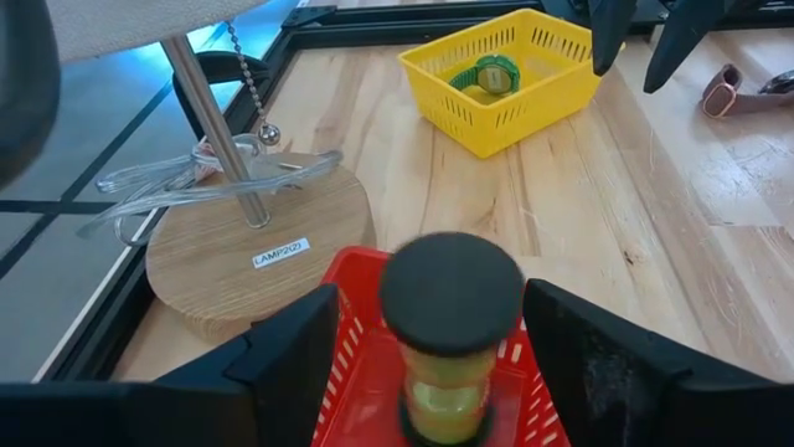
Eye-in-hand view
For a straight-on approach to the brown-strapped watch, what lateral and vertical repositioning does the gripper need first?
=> 25.6 centimeters to the right and 3.9 centimeters up
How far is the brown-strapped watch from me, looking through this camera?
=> 32.7 centimeters
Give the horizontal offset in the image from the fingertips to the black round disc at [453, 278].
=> 0.7 centimeters to the right
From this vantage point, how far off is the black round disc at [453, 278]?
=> 12.7 centimeters
